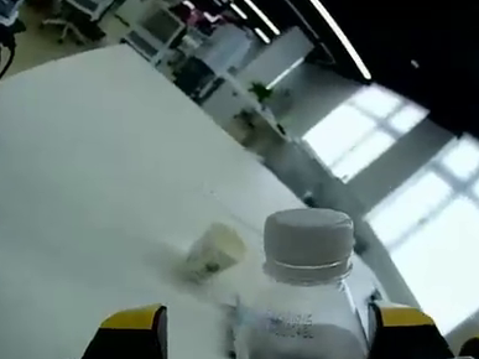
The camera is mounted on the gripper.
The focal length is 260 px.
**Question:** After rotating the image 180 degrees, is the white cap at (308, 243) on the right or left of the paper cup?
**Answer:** left

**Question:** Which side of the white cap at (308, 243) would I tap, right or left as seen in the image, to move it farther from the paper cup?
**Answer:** left

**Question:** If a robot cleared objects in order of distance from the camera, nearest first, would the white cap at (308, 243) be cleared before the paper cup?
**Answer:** yes

